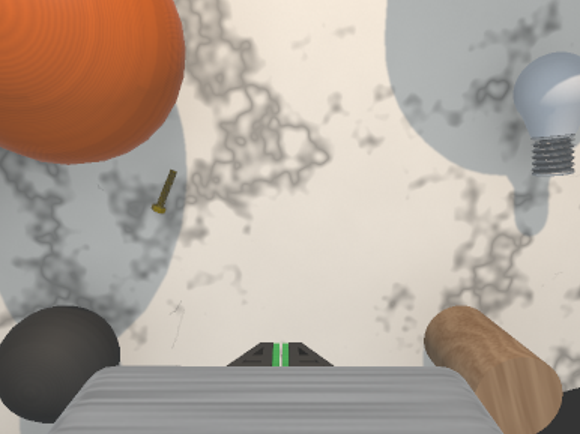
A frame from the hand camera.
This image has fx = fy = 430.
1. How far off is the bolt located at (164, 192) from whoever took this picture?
About 15.9cm
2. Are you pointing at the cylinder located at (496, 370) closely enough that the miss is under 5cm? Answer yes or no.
No
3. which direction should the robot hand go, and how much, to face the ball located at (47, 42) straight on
Left 5.0cm and up 7.7cm
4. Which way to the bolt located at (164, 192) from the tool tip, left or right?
Left
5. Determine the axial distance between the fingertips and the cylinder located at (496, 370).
About 1.4cm
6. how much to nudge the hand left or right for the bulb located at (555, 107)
Right 9.1cm
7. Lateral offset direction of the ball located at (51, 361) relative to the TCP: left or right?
Left
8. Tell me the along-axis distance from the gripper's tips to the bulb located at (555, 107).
About 4.0cm
